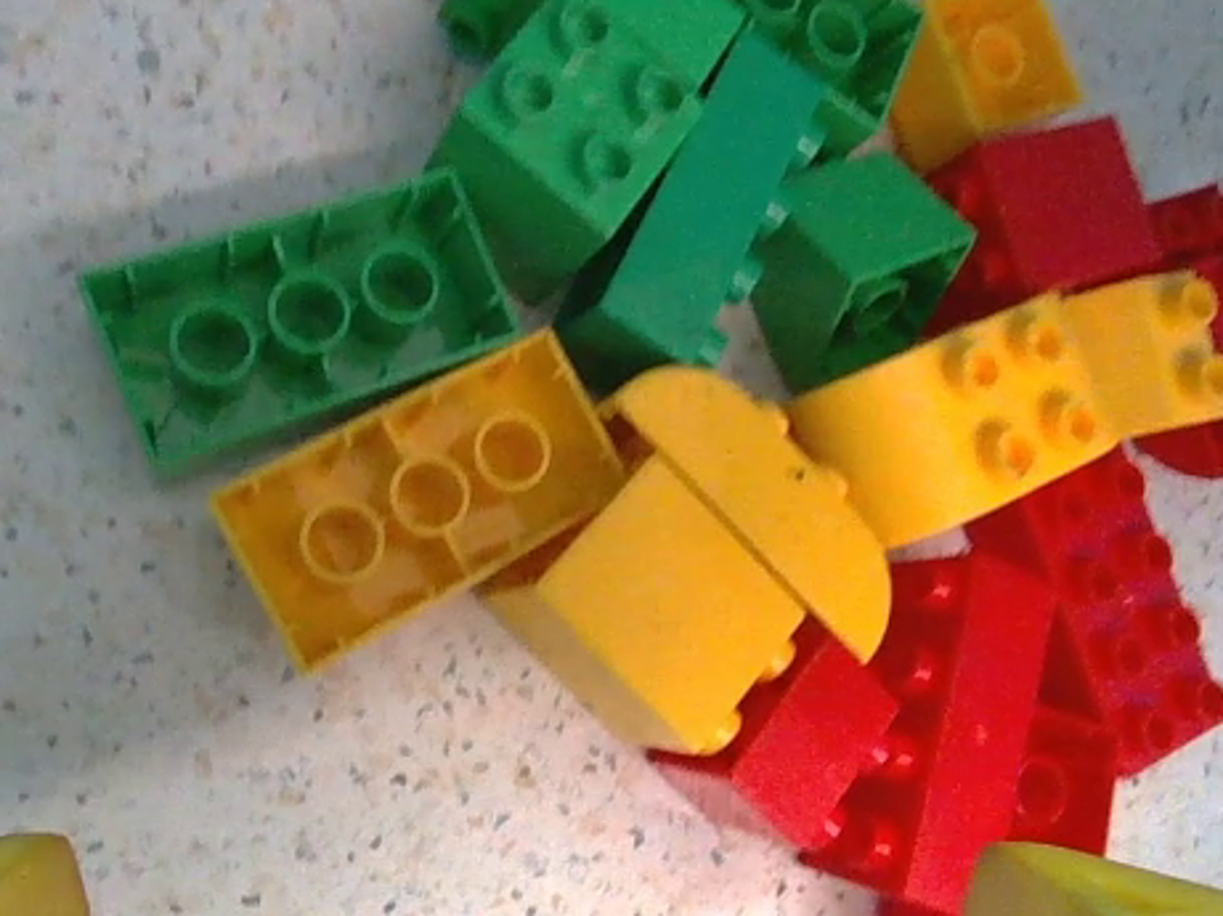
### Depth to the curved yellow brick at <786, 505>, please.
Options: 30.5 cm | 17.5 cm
17.5 cm

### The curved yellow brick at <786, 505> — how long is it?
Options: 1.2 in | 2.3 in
2.3 in

